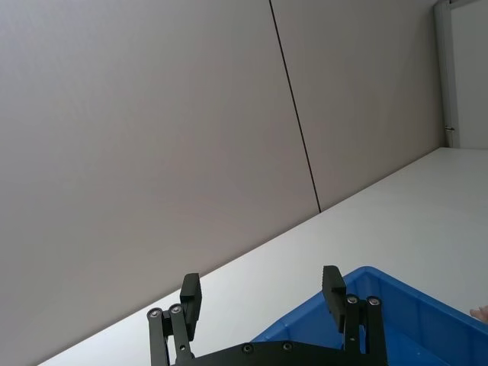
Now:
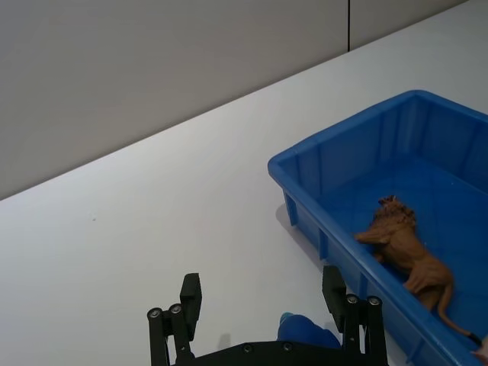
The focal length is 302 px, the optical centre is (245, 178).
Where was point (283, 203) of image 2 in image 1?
out of view
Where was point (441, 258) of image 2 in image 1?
out of view
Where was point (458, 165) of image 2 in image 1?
[418, 334]
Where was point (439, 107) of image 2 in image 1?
[385, 283]
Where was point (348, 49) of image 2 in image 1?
[319, 210]
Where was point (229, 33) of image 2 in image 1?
[214, 213]
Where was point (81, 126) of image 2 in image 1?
[82, 307]
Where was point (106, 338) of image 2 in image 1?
out of view
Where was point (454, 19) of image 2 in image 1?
[401, 179]
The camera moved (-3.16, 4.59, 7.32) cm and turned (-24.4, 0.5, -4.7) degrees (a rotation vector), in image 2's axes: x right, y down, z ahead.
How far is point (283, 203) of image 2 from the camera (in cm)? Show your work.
Match in image 1: out of view, so can't triangulate
Estimated depth ≈ 31.4 cm
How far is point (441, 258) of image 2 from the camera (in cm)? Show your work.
Match in image 1: out of view, so can't triangulate
Estimated depth ≈ 23.1 cm
